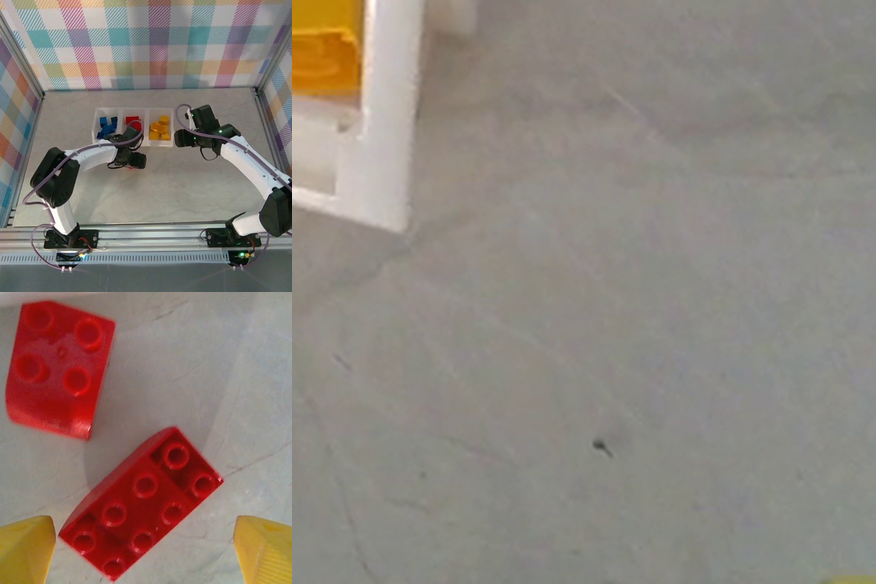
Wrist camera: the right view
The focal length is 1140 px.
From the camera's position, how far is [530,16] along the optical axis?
27.6 cm

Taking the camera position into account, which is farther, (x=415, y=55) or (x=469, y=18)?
(x=469, y=18)

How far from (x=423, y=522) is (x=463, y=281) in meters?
0.056

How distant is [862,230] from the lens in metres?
0.270

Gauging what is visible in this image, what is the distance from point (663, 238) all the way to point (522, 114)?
0.147 feet

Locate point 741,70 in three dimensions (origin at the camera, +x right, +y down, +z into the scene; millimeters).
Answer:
(36, -52, 274)

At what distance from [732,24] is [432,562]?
0.473 ft

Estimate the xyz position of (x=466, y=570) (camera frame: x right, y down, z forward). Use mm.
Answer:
(-27, 64, 264)

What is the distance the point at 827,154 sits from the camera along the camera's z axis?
272 mm

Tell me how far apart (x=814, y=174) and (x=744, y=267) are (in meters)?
0.027

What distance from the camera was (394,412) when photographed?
267 mm

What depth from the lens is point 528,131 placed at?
0.273m

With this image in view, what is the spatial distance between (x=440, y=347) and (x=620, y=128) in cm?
6.7

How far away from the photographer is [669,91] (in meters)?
0.274

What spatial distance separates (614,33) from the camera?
10.83 inches

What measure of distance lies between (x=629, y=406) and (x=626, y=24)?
0.091 meters

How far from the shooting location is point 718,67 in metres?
0.274

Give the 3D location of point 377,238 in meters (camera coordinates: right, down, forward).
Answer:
(-0.050, -0.013, 0.271)

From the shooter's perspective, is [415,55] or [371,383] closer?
[415,55]

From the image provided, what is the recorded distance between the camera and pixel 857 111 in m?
0.273
